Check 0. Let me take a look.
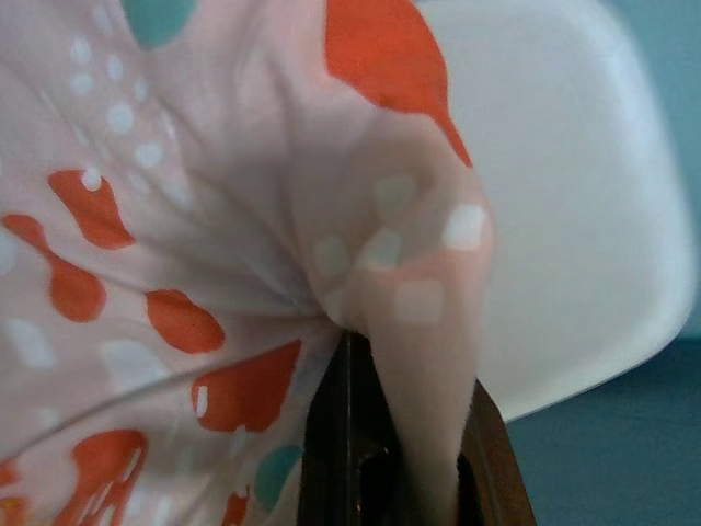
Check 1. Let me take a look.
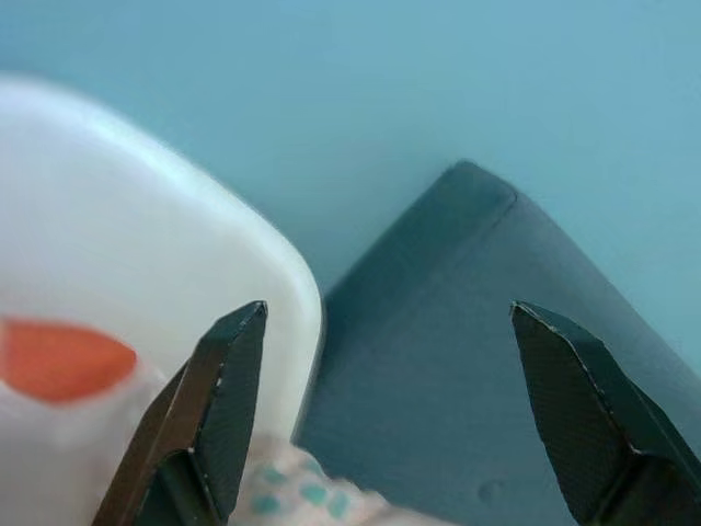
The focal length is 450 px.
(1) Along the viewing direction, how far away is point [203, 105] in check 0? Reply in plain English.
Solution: Point [203, 105] in check 0 lies at roughly 4.1 in from the camera.
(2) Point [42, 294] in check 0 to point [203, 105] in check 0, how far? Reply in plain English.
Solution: Point [42, 294] in check 0 and point [203, 105] in check 0 sit about 2.6 in from each other.
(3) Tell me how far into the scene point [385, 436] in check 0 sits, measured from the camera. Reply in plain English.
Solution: In camera coordinates, point [385, 436] in check 0 has a depth of 2.5 in.
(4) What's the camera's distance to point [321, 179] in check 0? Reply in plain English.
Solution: Point [321, 179] in check 0 appears at a camera distance of 3.5 in.
